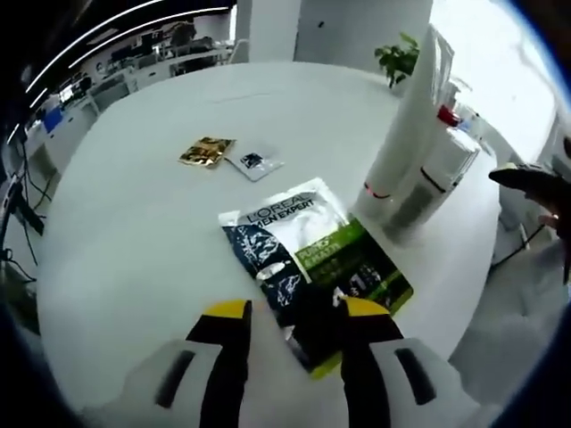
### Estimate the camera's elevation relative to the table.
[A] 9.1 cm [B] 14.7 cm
B

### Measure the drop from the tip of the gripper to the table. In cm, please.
1.8 cm

